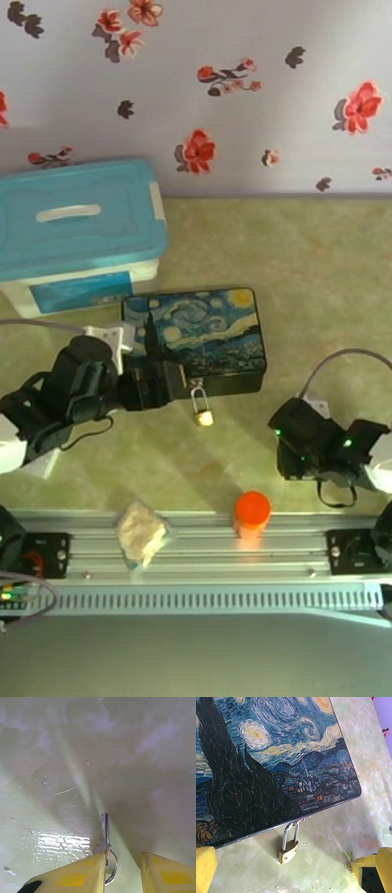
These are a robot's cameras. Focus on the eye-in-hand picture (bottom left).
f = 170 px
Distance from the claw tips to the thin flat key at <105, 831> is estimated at 0.018 metres.
